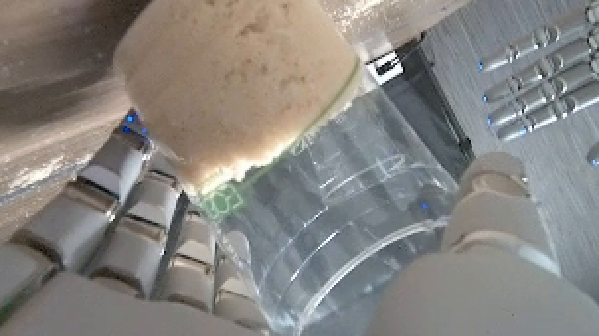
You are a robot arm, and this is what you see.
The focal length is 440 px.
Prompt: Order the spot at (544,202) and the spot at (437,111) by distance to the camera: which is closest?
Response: The spot at (437,111).

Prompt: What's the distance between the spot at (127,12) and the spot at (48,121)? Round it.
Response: Roughly 3 inches.

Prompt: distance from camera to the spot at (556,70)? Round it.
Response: I'd estimate 18 inches.

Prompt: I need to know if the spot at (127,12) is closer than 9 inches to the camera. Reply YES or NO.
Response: YES

